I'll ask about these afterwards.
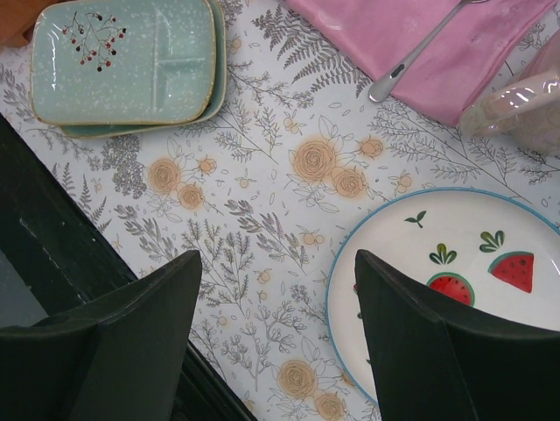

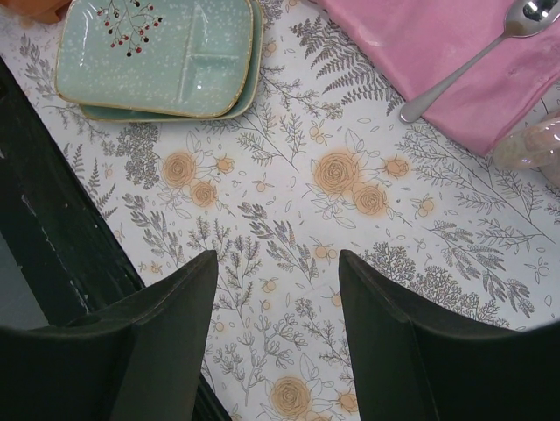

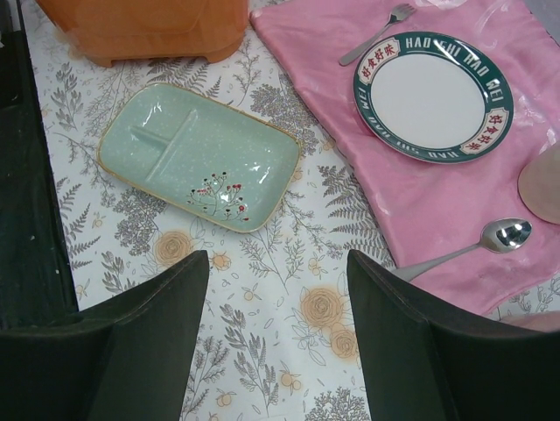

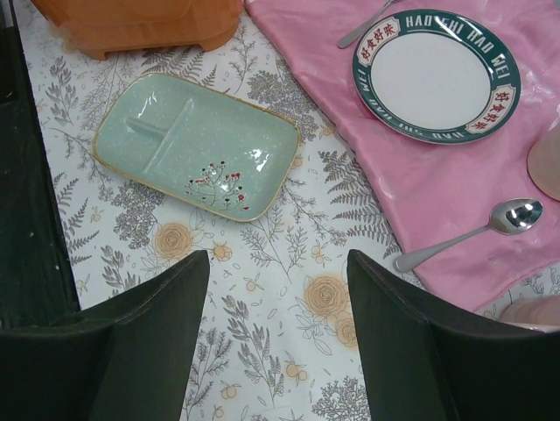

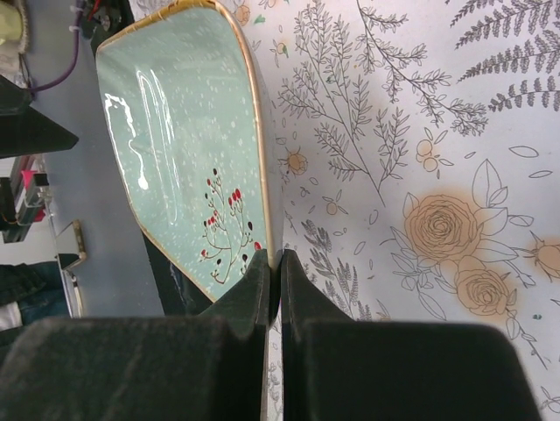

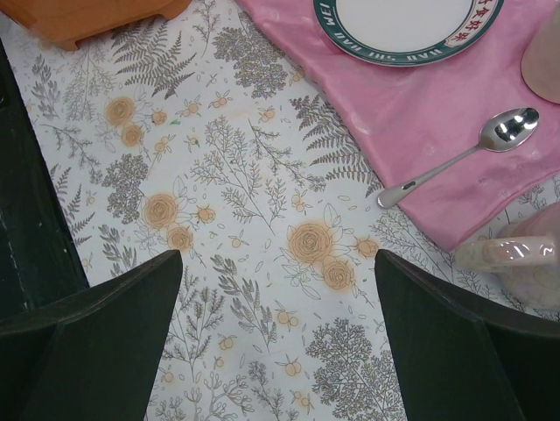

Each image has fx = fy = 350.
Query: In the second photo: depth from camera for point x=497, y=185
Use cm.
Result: roughly 29.9 centimeters
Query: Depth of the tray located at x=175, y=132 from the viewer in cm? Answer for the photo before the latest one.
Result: roughly 20.9 centimeters
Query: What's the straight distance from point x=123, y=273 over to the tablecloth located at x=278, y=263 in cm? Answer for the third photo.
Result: roughly 16.6 centimeters
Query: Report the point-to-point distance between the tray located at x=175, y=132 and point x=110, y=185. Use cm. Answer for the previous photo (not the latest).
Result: roughly 37.0 centimeters
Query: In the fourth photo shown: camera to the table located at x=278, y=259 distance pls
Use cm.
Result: roughly 36.0 centimeters
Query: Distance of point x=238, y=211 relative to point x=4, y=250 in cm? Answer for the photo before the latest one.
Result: roughly 118.4 centimeters
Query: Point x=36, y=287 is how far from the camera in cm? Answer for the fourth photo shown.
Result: roughly 35.3 centimeters
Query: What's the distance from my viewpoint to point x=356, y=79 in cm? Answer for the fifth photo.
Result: roughly 22.8 centimeters
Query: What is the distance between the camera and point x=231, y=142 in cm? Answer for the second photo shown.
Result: roughly 36.5 centimeters
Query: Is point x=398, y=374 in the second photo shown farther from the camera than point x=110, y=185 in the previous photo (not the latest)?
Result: no
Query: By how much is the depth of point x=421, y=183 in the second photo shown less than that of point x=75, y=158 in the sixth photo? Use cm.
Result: 10.6 centimeters
